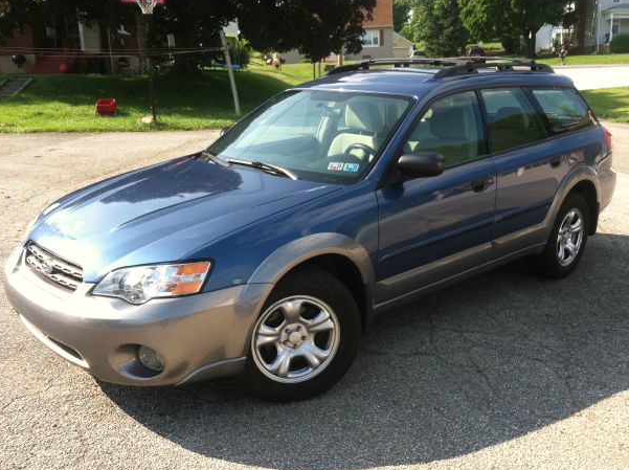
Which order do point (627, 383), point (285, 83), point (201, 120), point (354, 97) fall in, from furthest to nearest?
1. point (285, 83)
2. point (201, 120)
3. point (354, 97)
4. point (627, 383)

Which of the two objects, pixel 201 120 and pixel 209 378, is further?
pixel 201 120

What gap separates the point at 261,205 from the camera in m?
3.51

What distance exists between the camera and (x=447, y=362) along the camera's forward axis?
3.99 meters

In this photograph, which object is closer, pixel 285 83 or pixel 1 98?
pixel 1 98

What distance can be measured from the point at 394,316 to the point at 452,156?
1.20 meters

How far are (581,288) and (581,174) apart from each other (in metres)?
0.91

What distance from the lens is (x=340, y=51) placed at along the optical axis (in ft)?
88.9

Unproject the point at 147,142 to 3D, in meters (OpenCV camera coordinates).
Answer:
(-3.55, -1.95, 14.02)

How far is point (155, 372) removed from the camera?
3117 millimetres

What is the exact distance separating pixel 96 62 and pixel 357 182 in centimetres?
2917

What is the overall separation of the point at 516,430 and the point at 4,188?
312 inches

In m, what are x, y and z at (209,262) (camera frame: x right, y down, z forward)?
(-0.49, 0.13, 3.12)

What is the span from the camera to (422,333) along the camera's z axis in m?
4.40

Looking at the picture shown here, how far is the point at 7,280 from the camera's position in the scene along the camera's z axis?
3638 mm

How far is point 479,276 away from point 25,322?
3547 millimetres

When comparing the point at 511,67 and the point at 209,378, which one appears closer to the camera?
the point at 209,378

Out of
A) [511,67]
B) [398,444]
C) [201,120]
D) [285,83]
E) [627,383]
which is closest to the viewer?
[398,444]

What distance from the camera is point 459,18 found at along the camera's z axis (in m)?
72.1

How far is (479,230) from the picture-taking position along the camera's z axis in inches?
174

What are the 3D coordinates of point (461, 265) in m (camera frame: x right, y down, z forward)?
(0.97, 0.20, 4.36)

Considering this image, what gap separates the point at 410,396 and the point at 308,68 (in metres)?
50.8

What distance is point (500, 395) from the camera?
3620 mm
